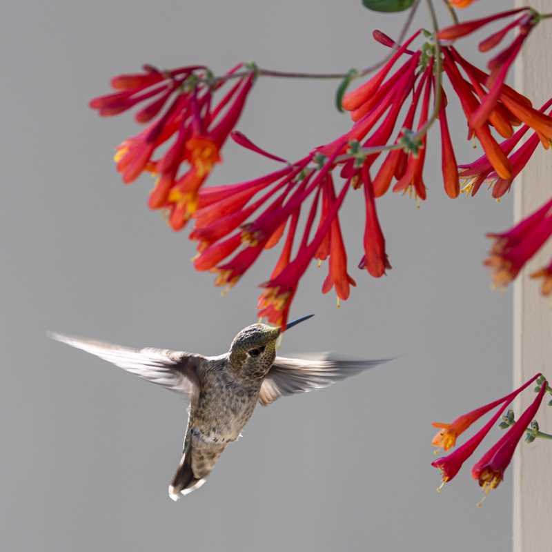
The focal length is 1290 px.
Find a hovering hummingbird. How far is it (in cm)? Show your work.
Pixel: (223, 386)
Opposite edges: (52, 337), (388, 359)
Span in the image = sqrt((388 - 52)**2 + (359 - 337)**2) = 337 px
Real span ~ 11.0 cm
Distance from the camera = focal length * real span / span in the image = 1290 * 11.0 / 337 = 42.1 cm
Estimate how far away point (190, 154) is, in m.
0.280
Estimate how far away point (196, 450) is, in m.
0.440
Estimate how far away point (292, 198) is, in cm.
29.6
